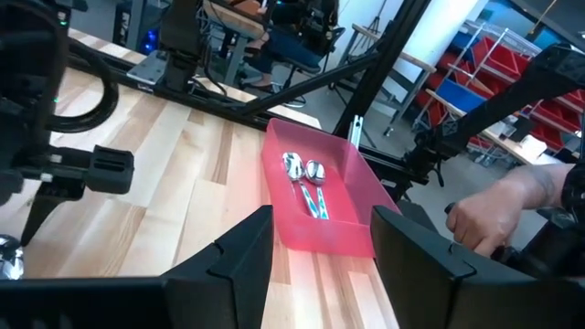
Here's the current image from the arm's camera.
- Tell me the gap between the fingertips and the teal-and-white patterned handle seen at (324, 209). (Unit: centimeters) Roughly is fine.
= 36
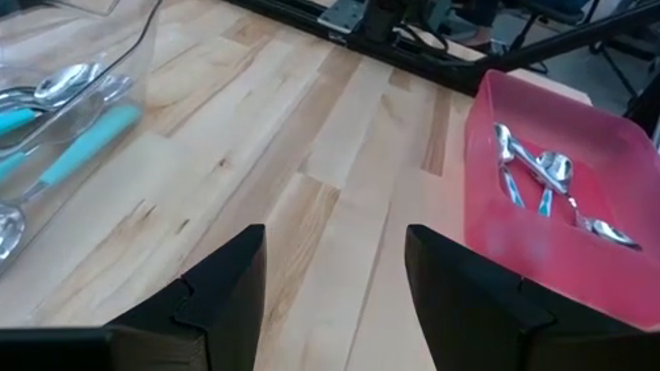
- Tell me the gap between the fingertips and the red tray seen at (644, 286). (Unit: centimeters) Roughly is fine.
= 33
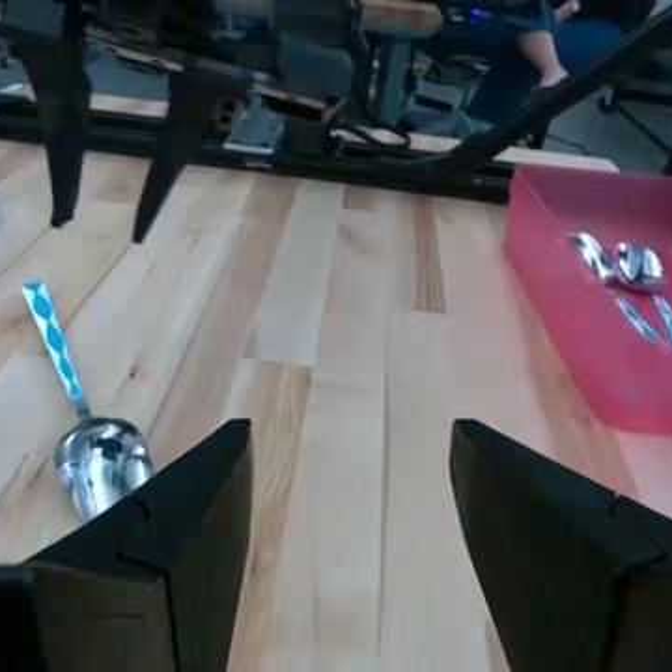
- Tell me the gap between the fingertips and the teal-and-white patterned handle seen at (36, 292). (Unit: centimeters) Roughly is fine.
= 33
